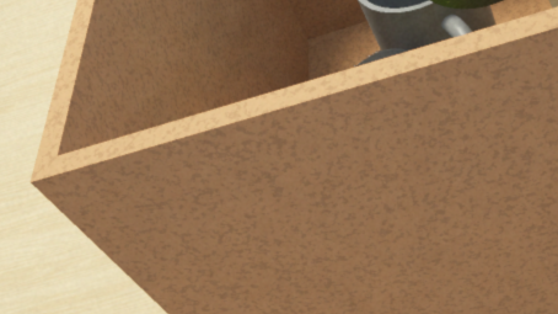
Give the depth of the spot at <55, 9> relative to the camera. Its depth is about 79.2 cm.
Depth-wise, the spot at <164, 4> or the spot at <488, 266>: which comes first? Should be the spot at <488, 266>.
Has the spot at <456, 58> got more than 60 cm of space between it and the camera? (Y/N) N
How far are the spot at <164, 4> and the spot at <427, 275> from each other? About 17.0 cm.
